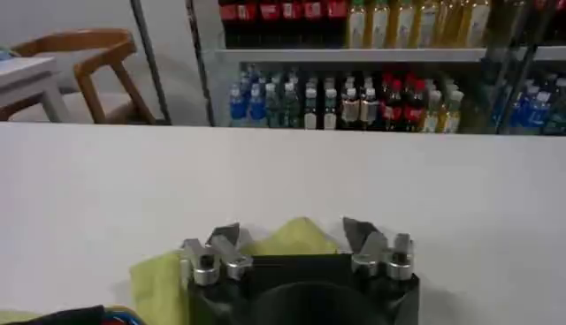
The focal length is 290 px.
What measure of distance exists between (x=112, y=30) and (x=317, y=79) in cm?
106.7

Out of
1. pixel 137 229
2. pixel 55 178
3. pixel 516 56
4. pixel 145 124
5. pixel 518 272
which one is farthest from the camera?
pixel 145 124

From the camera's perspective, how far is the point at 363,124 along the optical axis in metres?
1.108

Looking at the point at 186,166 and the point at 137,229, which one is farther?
the point at 186,166

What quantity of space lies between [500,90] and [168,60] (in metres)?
1.632

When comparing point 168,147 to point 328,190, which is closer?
point 328,190

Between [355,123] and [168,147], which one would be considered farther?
[355,123]

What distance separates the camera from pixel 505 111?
0.905 meters

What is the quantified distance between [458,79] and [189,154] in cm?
111.3

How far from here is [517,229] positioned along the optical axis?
0.215m

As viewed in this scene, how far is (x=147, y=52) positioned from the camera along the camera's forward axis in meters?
1.690

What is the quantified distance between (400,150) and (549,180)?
0.423 ft

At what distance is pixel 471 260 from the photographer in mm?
194

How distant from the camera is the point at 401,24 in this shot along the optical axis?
0.919 m

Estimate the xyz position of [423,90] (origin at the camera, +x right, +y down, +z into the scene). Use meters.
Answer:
(0.480, -0.272, 1.023)

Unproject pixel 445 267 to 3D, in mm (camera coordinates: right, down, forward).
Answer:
(105, 65, 191)

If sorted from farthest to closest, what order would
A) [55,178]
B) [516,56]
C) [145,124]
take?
1. [145,124]
2. [516,56]
3. [55,178]

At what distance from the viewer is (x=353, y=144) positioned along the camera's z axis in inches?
12.65

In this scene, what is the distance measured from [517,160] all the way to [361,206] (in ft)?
0.576

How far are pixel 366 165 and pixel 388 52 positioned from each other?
791 millimetres

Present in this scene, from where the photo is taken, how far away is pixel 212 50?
3.363ft

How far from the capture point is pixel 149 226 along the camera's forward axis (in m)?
0.236

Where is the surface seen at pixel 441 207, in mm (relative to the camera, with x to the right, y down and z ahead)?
(127, 32, 238)
